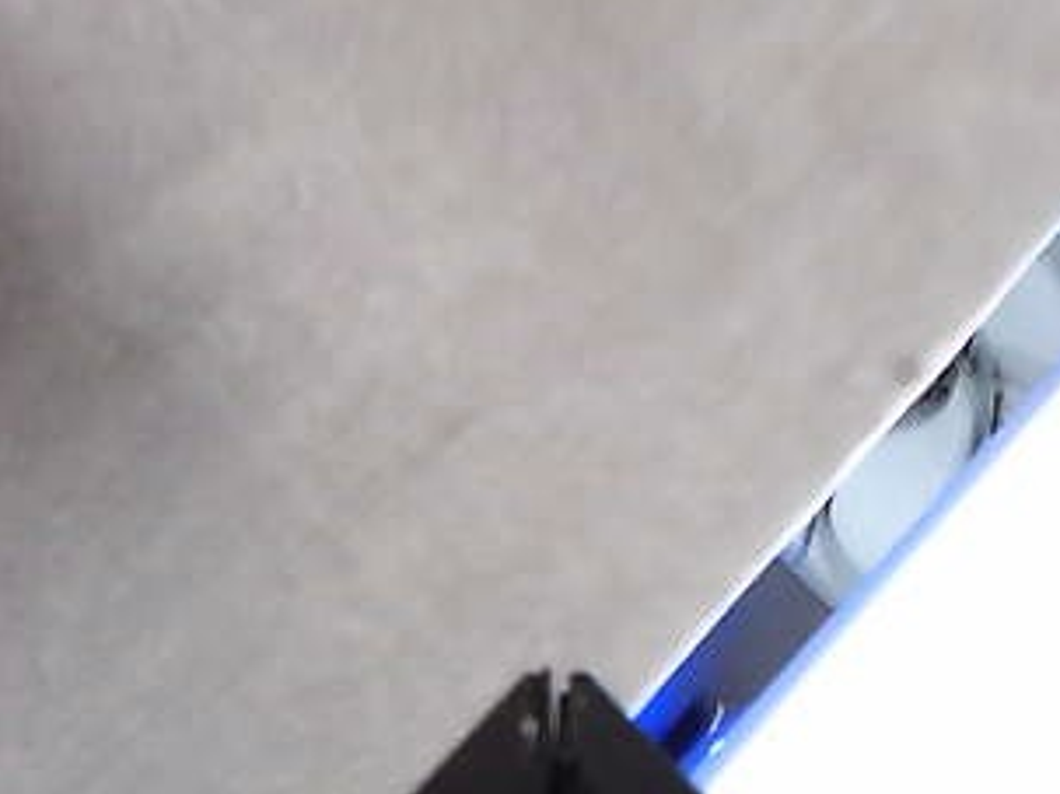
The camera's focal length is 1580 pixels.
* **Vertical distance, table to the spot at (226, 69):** 0.000m
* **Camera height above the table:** 0.397m
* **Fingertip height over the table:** 0.265m
